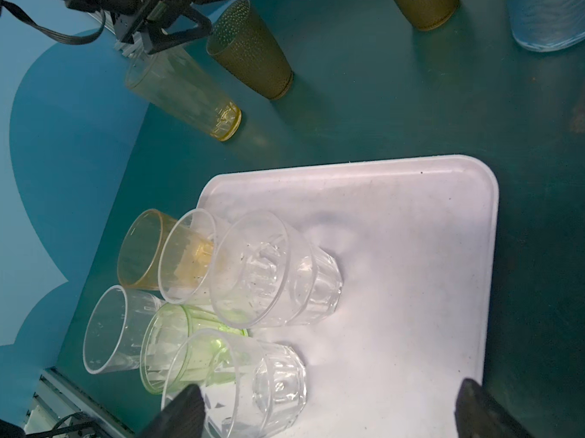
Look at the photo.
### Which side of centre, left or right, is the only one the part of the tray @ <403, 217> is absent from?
Left.

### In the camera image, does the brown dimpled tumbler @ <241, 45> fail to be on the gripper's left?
No.

